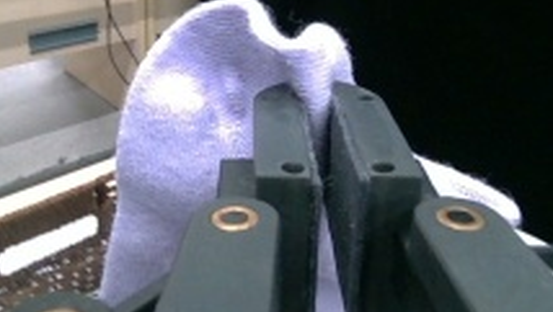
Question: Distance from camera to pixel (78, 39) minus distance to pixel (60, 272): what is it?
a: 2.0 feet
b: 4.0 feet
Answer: b

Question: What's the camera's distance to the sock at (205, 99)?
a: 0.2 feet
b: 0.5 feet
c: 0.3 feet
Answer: c

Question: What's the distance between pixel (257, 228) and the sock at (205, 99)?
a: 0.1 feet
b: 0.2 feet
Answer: a

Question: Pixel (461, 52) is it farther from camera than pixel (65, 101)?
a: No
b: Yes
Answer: a

